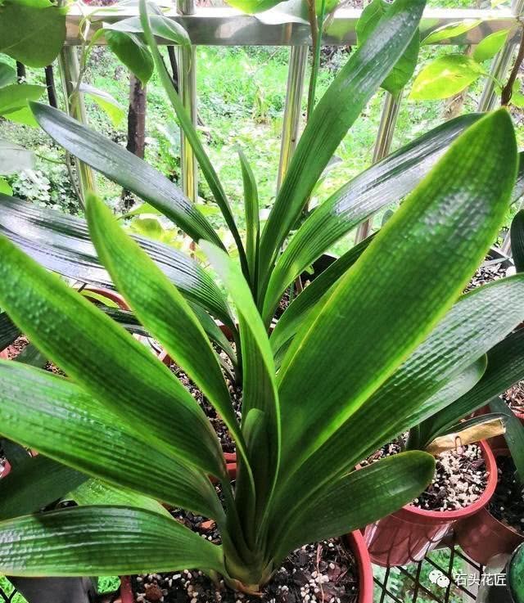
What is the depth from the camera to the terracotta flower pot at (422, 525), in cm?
76.9
